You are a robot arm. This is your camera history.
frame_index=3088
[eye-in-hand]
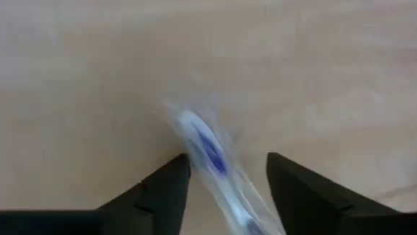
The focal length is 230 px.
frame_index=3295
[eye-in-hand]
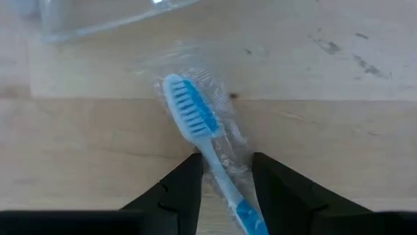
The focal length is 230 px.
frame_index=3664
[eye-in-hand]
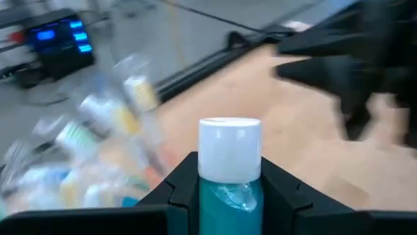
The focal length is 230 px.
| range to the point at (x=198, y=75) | 49.0 cm |
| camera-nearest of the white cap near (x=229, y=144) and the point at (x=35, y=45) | the white cap near (x=229, y=144) |
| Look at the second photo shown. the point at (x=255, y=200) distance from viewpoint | 10.0 cm |
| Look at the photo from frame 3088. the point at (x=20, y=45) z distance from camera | 8.1 cm |
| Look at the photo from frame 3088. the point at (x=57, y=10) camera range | 8.2 cm |
